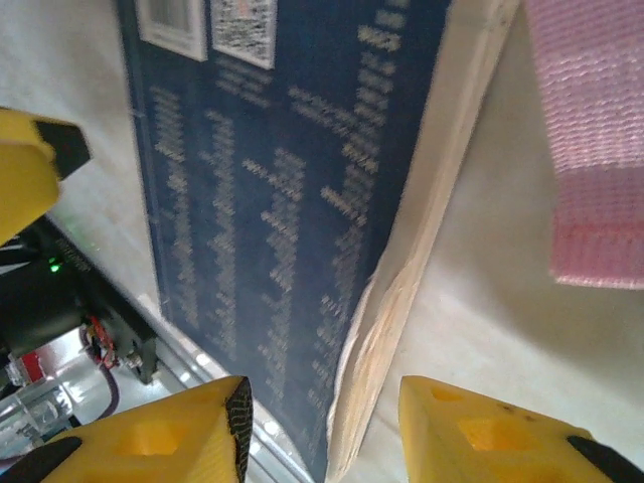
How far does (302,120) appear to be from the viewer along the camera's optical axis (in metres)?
0.107

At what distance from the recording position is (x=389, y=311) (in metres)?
0.114

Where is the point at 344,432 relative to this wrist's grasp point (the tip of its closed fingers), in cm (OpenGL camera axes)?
(0.8, -3.5, -5.6)

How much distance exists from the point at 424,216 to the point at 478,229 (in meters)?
0.013

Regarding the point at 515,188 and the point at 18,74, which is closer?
the point at 515,188

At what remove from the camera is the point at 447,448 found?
0.199 ft

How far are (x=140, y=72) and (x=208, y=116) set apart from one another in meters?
0.042

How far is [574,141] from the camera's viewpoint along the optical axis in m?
0.075

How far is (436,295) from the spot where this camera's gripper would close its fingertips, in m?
0.042

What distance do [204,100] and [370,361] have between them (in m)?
0.100

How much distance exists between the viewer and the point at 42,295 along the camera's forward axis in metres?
0.287

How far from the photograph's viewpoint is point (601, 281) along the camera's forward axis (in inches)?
3.20

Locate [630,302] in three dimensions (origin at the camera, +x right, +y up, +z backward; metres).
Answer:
(0.064, -0.012, -0.081)

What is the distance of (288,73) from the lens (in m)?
0.104

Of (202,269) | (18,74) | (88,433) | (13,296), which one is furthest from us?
(13,296)

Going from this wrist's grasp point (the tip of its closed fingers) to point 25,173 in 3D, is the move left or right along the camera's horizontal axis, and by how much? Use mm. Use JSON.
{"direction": "left", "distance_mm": 74}

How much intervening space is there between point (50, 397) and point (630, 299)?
0.813 meters

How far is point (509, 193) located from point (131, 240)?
21.3 centimetres

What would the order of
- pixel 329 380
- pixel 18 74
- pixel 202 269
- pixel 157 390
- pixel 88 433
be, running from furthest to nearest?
pixel 157 390
pixel 18 74
pixel 202 269
pixel 329 380
pixel 88 433

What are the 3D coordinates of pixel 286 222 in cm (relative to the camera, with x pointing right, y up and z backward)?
(-1.1, 0.7, -12.6)

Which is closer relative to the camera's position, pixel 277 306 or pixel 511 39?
pixel 511 39

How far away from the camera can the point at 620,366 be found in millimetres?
87

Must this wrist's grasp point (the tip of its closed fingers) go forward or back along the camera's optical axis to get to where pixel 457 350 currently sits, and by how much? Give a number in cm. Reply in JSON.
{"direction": "forward", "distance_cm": 2.1}

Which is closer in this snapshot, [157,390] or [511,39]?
[511,39]

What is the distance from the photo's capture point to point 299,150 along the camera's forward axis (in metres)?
0.112

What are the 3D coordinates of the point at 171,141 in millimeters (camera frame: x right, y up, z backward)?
(-58, 40, -153)

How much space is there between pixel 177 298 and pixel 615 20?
0.203 m
